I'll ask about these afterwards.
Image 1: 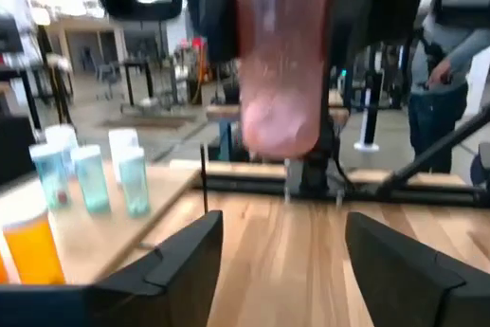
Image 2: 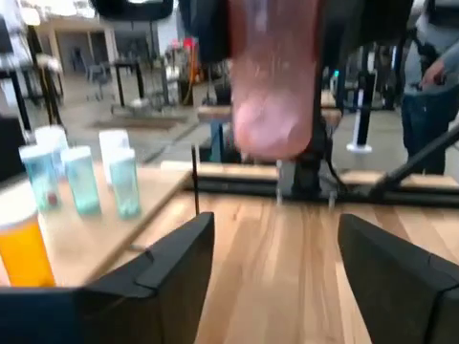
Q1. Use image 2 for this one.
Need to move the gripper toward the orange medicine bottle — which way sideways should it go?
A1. left

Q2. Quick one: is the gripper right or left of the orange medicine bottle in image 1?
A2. right

